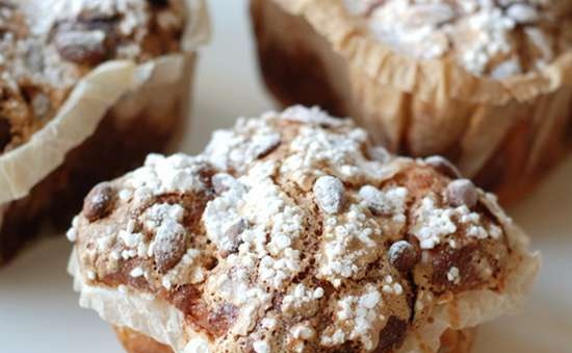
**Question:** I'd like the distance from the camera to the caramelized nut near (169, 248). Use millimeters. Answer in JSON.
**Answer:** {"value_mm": 545}

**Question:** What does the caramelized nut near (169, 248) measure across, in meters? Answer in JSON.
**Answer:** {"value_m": 0.011}

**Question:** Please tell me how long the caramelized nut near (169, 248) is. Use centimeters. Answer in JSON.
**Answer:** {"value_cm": 1.8}

